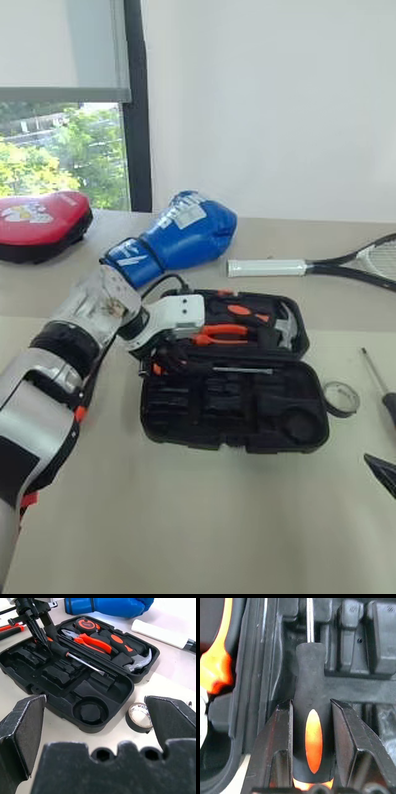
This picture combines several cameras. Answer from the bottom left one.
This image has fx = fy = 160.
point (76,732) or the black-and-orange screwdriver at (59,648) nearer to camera point (76,732)
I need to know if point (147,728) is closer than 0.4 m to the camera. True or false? true
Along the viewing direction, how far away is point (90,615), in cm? 48.7 cm
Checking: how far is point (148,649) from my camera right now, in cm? 38.4 cm
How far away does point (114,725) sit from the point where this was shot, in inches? 10.3 in
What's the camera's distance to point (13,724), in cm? 6.0 cm
